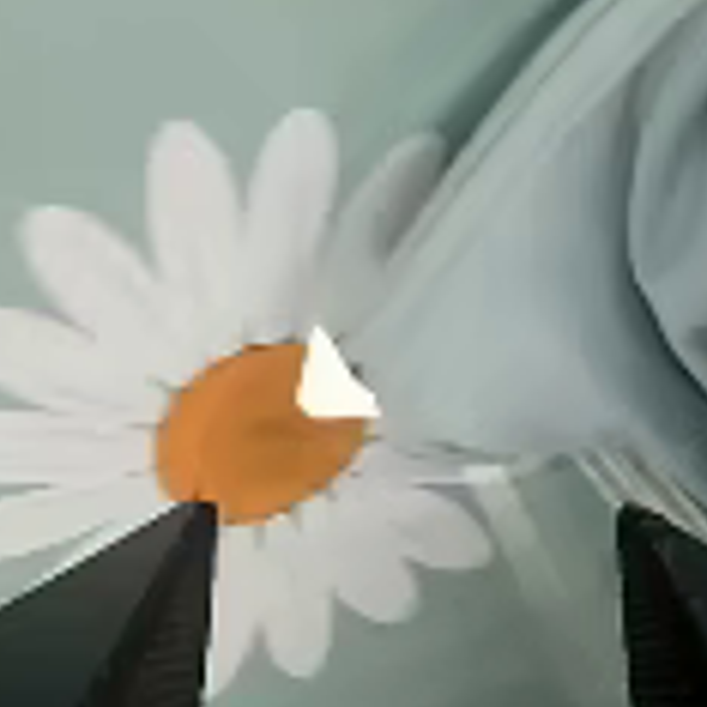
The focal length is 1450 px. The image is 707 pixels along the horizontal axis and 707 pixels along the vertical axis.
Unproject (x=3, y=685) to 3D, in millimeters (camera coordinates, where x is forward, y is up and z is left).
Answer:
(82, -19, 19)

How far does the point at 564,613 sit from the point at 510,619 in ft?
0.04

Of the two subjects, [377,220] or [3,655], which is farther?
[377,220]

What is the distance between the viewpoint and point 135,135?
0.713ft

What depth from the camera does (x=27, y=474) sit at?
9.39 inches

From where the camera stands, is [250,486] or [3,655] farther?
[250,486]

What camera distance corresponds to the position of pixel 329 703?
0.29 metres

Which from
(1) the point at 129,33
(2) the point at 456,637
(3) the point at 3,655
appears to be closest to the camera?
(3) the point at 3,655

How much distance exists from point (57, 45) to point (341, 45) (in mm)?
43

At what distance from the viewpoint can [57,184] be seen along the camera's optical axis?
0.711 feet

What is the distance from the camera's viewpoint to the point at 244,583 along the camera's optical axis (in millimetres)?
268

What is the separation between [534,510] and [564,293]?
0.171 feet

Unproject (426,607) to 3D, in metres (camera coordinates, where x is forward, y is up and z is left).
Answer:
(0.289, -0.050, -0.014)

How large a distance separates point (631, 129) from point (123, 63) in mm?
88

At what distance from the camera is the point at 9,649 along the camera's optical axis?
3.44 inches

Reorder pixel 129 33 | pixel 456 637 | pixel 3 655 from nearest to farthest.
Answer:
pixel 3 655 → pixel 129 33 → pixel 456 637

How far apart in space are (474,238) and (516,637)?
100 millimetres

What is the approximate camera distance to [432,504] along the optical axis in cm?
27.5

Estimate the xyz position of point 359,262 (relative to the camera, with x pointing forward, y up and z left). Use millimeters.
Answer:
(242, 15, -1)

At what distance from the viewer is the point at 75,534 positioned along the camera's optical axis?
248 mm

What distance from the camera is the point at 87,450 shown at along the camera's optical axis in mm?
240

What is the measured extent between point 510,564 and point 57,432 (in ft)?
0.33
